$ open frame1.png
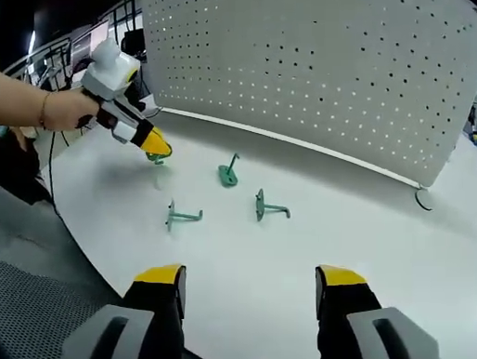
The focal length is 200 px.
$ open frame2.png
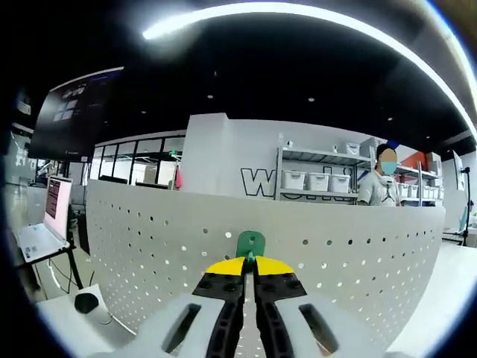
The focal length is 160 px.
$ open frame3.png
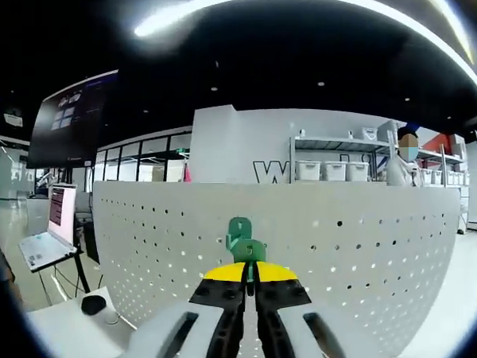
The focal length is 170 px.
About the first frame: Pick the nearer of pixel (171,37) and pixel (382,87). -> Of pixel (171,37) and pixel (382,87), the shallower in depth is pixel (382,87).
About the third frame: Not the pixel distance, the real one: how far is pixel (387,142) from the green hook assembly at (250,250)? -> In the real scene, pixel (387,142) and the green hook assembly at (250,250) are separated by 2.742 m, point to point.
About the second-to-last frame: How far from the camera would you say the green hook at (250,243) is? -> The distance between the lens and the green hook at (250,243) is 0.135 m.
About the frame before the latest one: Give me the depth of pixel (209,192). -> The estimated depth of pixel (209,192) from the camera is 2.533 m.
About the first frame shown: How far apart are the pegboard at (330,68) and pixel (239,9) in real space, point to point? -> The distance of the pegboard at (330,68) from pixel (239,9) is about 0.187 m.
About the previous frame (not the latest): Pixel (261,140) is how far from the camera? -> From the lens, pixel (261,140) is about 2.693 m away.
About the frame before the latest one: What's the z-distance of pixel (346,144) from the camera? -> Along the camera's viewing axis, pixel (346,144) is 2.139 m out.
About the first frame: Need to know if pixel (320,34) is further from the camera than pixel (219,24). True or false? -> False
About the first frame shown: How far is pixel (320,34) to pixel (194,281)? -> Between pixel (320,34) and pixel (194,281), the distance is 0.370 m.
